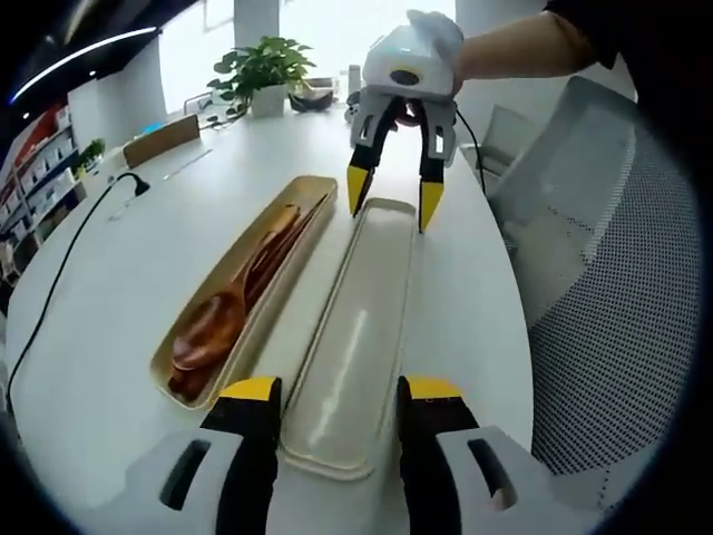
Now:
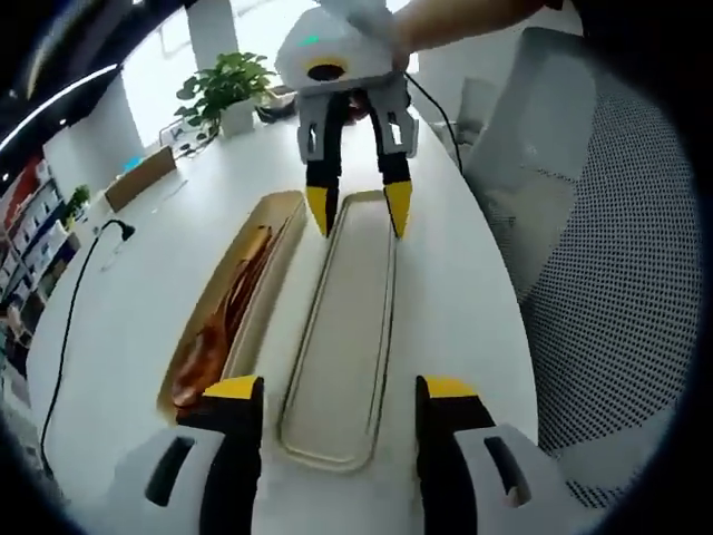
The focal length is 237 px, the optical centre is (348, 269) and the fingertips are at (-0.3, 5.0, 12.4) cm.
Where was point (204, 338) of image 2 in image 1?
[221, 301]
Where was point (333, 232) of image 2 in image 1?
[355, 228]
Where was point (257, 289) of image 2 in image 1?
[284, 264]
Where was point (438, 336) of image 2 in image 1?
[449, 342]
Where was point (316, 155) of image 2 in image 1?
[367, 141]
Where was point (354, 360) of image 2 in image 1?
[368, 358]
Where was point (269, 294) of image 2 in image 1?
[291, 275]
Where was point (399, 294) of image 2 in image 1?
[414, 292]
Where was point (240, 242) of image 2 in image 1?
[266, 217]
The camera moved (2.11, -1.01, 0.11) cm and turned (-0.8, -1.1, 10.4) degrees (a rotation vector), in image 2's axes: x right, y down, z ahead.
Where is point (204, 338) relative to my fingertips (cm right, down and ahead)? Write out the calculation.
In image 1: (221, 301)
Lens distortion: too large to triangulate
Depth ≈ 13.0 cm
Right of the camera ≈ -9.5 cm
Down from the camera ≈ 4.5 cm
From the fingertips = (right, down, depth) - fingertips = (-9.5, 4.5, 13.0) - (-0.3, 5.0, 12.4) = (-9.2, -0.5, 0.6) cm
If I closed now, would that point be between the fingertips? no
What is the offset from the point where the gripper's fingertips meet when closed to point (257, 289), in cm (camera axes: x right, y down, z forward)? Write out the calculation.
In image 1: (284, 264)
Lens distortion: too large to triangulate
Depth ≈ 16.1 cm
Right of the camera ≈ -6.5 cm
Down from the camera ≈ 1.4 cm
From the fingertips = (right, down, depth) - fingertips = (-6.5, 1.4, 16.1) - (-0.3, 5.0, 12.4) = (-6.2, -3.6, 3.7) cm
If I closed now, would that point be between the fingertips? no
